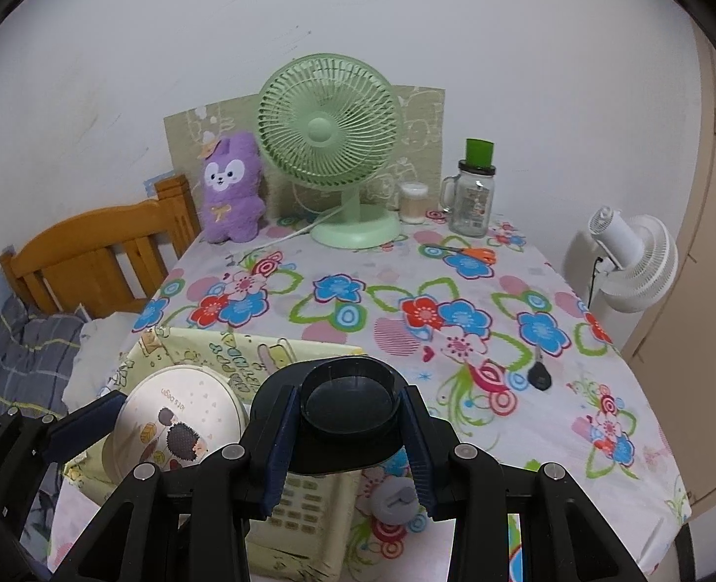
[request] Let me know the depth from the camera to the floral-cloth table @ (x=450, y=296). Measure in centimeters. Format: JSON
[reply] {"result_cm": 40.4}
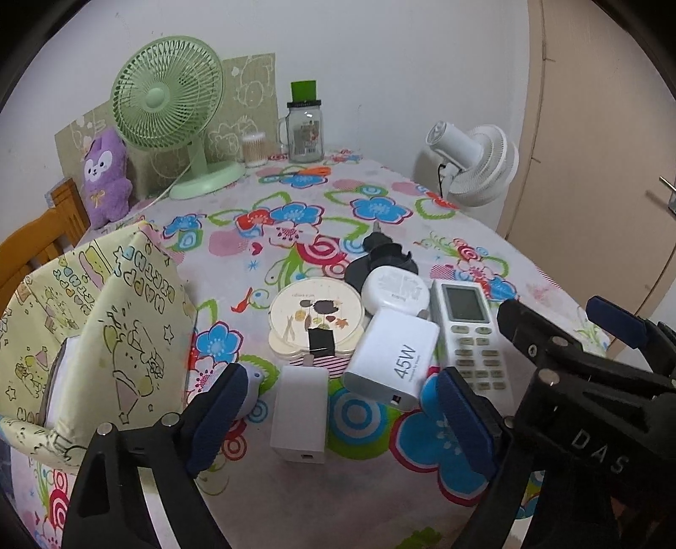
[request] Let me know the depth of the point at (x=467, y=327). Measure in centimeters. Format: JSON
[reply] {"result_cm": 16.7}
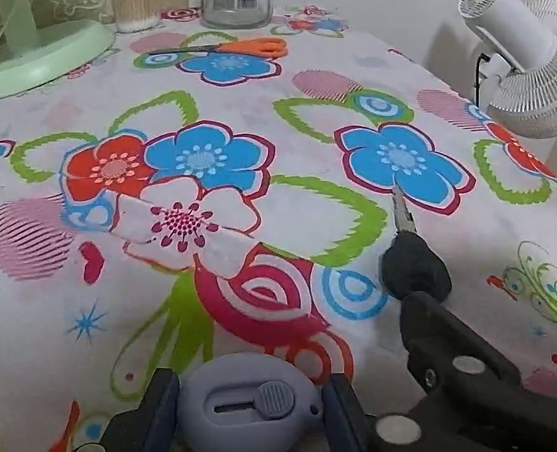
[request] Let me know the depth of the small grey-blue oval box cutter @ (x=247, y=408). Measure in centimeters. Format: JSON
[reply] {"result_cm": 10.6}
